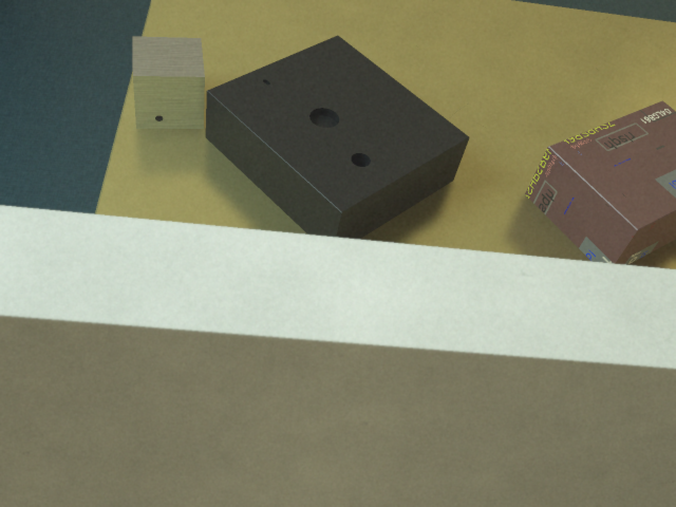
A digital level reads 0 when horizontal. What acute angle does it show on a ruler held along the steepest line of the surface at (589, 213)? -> 90 degrees
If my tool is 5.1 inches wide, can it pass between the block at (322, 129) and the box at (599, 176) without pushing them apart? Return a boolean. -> false
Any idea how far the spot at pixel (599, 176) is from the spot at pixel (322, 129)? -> 10.7 inches
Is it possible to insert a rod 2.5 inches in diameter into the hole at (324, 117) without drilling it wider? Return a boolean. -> false
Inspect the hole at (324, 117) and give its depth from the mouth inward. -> 0.4 inches
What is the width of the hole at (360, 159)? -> 0.7 inches
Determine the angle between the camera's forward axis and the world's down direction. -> 40 degrees
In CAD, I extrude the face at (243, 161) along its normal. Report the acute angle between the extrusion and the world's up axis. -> 90 degrees
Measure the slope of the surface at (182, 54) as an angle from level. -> 0 degrees
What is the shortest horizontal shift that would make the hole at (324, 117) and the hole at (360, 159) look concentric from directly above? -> 2.5 inches
